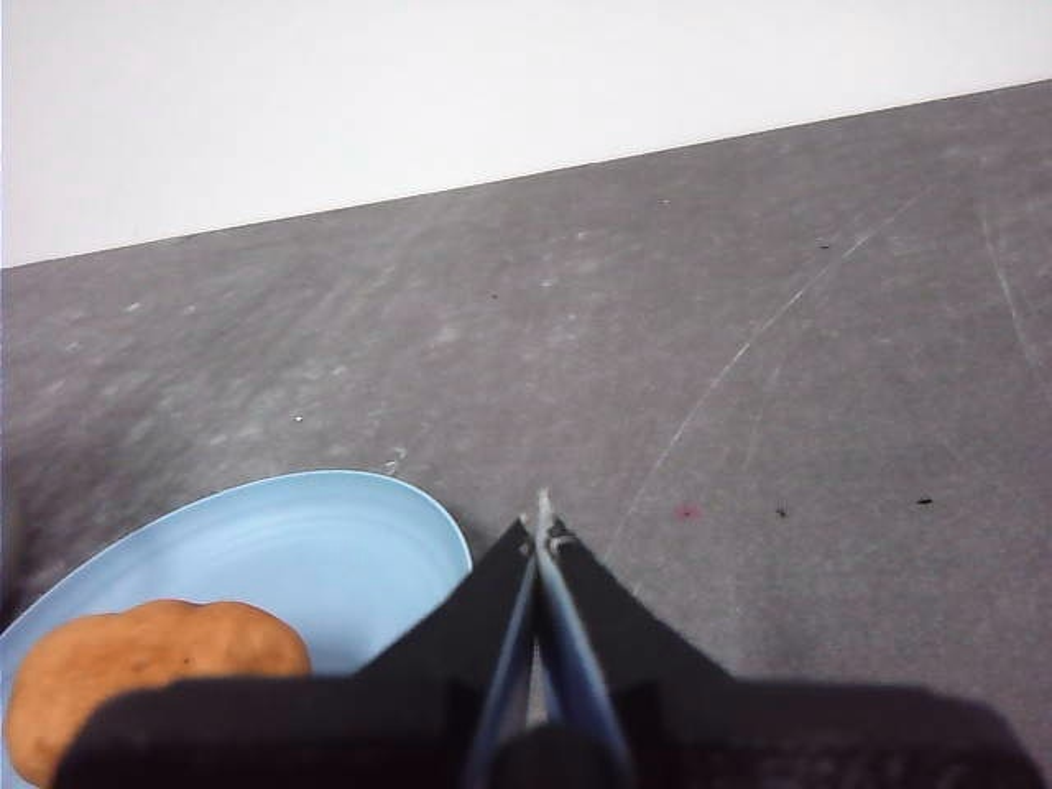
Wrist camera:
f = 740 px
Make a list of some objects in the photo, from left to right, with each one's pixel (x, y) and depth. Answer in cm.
- brown bread roll: [83, 663]; 22.9 cm
- light blue plate: [352, 561]; 32.2 cm

